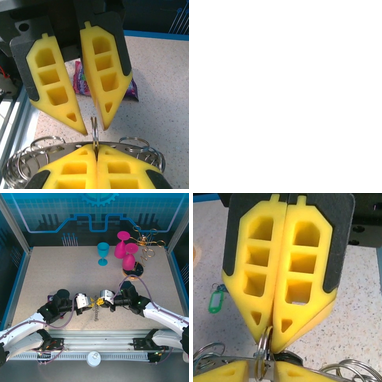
Prompt: Distance from the jaw tips to the small green-headed key at [216, 302] along the approach axis?
[A] 48 cm
[B] 87 cm
[C] 27 cm
Response: C

Prompt: how much to nudge the hand left or right for the small green-headed key at [216, 302]
[A] 8 cm to the right
[B] 8 cm to the left
Response: B

